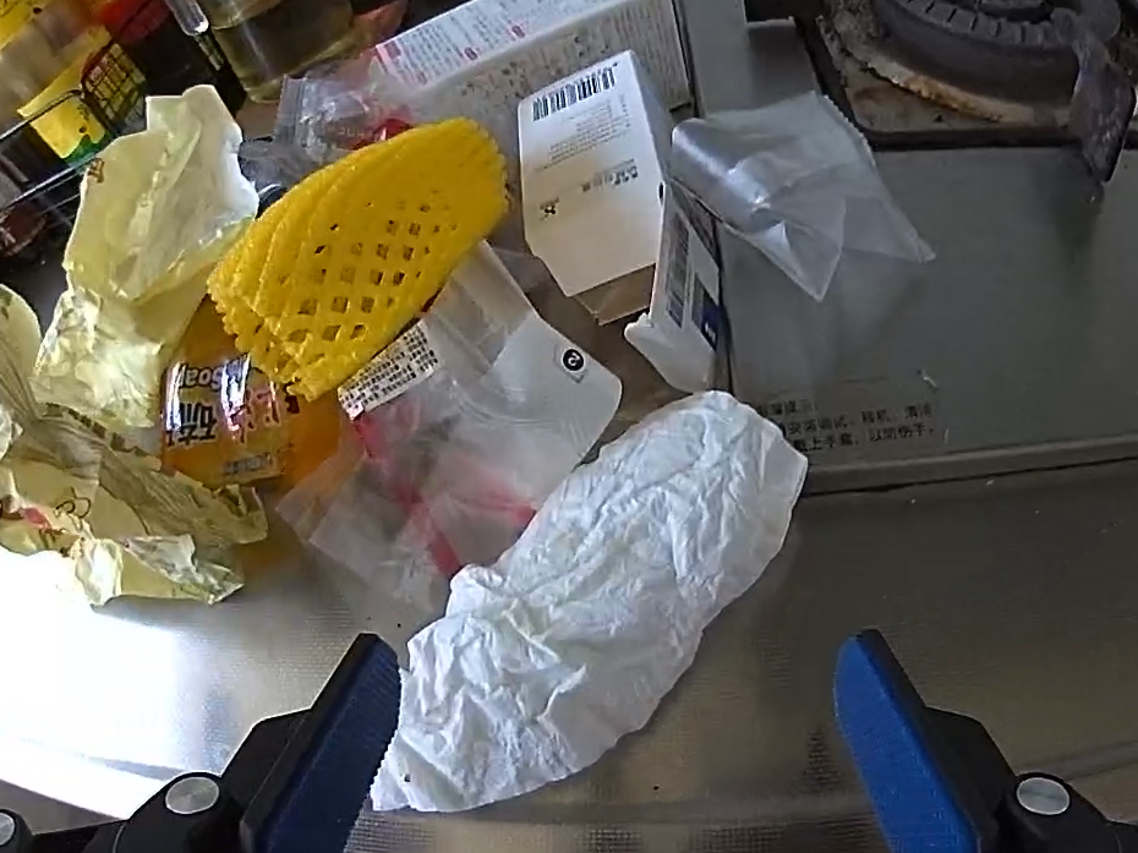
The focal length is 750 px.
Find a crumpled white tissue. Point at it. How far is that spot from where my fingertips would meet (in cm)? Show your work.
Where the fingertips would meet: at (616, 664), depth: about 12.9 cm
Crumpled white tissue: at (602, 596), depth: about 17.1 cm
Ahead = object depth - fingertip depth = 17.1 - 12.9 = 4.2 cm
Right of the fingertips: about -0.3 cm
Down from the fingertips: about -0.5 cm
Straight-line distance = sqrt(ahead^2 + right^2 + down^2) = sqrt(4.2^2 + (-0.3)^2 + (-0.5)^2) = 4.2 cm
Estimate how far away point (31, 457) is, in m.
0.16
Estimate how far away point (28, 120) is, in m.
0.28
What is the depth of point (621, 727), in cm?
17.1
